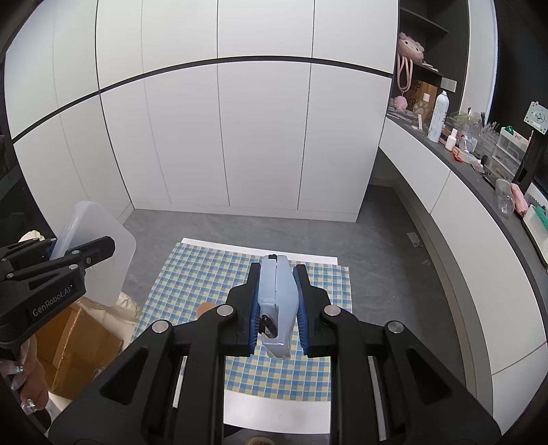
<question>From the camera's viewpoint, is pixel (x=168, y=70) closer in than pixel (x=254, y=280)?</question>
<answer>Nope</answer>
<question>Is the camera more than 25 cm away from pixel (x=449, y=146)?</question>
<answer>Yep</answer>
<question>Say whether pixel (x=246, y=376) sits closer to the lens than pixel (x=180, y=206) does.</question>
<answer>Yep</answer>
<question>Estimate how far from the lens pixel (x=183, y=65) is.</question>
<answer>~83.2 cm</answer>
<question>Taking depth into account, what's the distance between pixel (x=168, y=70) and pixel (x=186, y=133)?</question>
<answer>~41.4 cm</answer>
